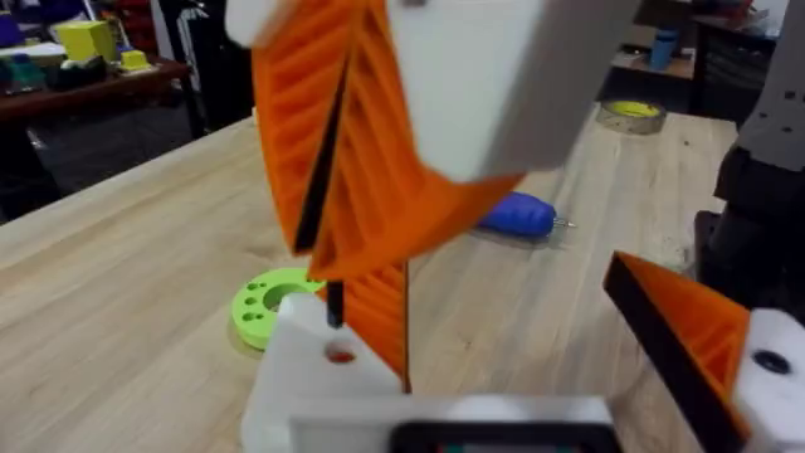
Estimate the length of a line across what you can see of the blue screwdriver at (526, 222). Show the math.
True size ≈ 4.7 cm
Endpoints: (522, 238), (533, 195)
Size in pixels = √((533 - 522)² + (238 - 195)²) = 44 px
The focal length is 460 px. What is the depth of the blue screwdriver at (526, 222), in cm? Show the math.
Depth = focal length · true size / size in pixels = 460 · 4.7 / 44 = 49.1 cm
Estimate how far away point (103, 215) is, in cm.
53.5
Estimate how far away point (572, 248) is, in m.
0.489
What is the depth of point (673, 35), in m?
1.812
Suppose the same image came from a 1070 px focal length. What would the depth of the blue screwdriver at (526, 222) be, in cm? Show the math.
Depth = focal length · true size / size in pixels = 1070 · 4.7 / 44 = 114.3 cm
